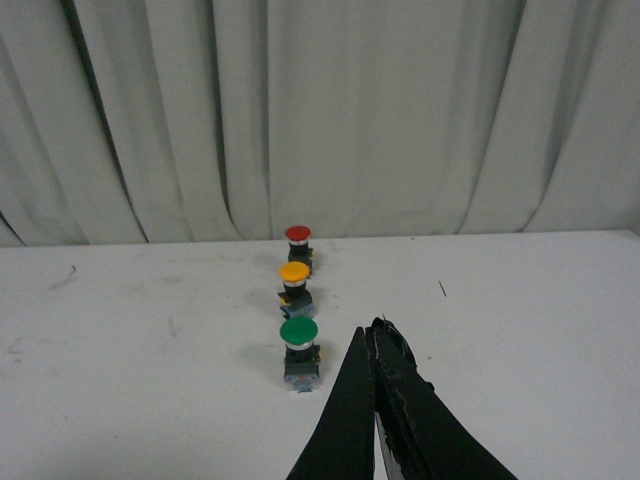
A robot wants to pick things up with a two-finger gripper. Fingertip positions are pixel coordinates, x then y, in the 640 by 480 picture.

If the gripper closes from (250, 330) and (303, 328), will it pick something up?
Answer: No

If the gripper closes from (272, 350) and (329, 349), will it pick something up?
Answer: Yes

